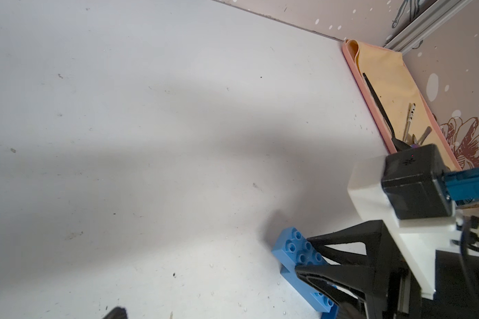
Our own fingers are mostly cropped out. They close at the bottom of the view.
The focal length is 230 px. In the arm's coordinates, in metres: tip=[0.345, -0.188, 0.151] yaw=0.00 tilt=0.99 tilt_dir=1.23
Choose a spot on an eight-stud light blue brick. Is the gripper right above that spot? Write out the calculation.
Eight-stud light blue brick: at (294, 251)
Where the gripper would land: (160, 306)
Offset right in the image ≈ 0.110 m
Offset up in the image ≈ 0.044 m
Image right, in the arm's axes = (cos(yaw), sin(yaw)) = (cos(0.00), sin(0.00)) = (1.000, 0.000)
Image up, in the arm's axes = (-sin(yaw), cos(yaw)) = (0.000, 1.000)
Move = offset right × image right + offset up × image up = 0.110 × (1.000, 0.000) + 0.044 × (0.000, 1.000) = (0.110, 0.044) m
Goal = tip + move = (0.345, -0.188) + (0.110, 0.044) = (0.455, -0.144) m
Distance to move = √(0.110² + 0.044²) = 0.118 m
Lined up (within 0.02 m)? 0.118 ≥ 0.02, so no
